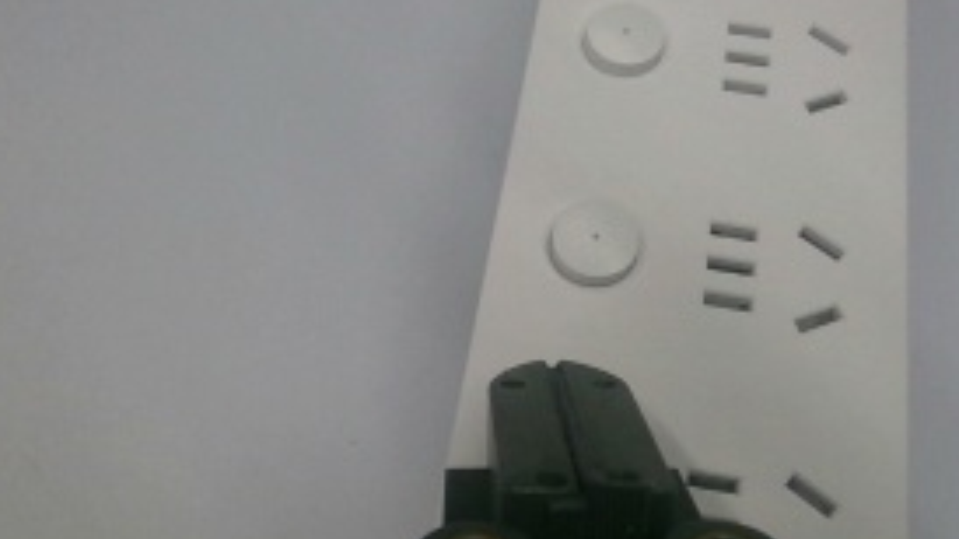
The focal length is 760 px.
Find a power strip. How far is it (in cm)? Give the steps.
Pixel: (698, 267)
Edge pixels: (481, 313), (904, 313)
Span in pixels = 904 - 481 = 423 px
Real span ≈ 6.6 cm
Distance = focal length · real span / span in pixels = 760 · 6.6 / 423 = 11.9 cm
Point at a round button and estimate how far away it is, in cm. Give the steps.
Pixel: (596, 246)
Edge pixels: (551, 243), (642, 243)
Span in pixels = 642 - 551 = 91 px
Real span ≈ 1.4 cm
Distance = focal length · real span / span in pixels = 760 · 1.4 / 91 = 11.7 cm
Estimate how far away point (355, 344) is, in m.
0.151
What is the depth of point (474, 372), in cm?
10.2
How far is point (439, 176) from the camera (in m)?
0.164
